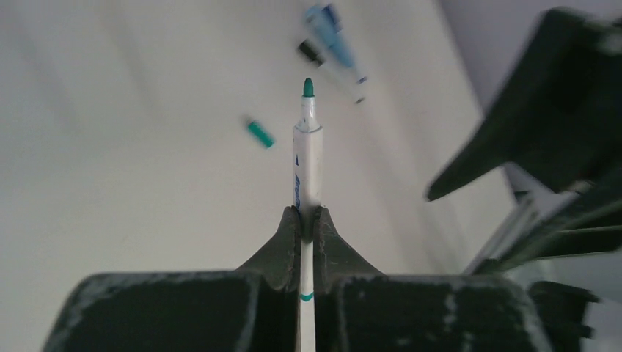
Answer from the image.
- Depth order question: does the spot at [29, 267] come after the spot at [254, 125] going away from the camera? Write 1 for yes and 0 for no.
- 0
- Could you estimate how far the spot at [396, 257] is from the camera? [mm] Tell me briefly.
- Its depth is about 421 millimeters.
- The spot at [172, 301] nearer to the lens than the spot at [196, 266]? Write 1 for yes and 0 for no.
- 1
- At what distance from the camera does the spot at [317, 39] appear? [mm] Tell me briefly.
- Somewhere near 408 millimeters.
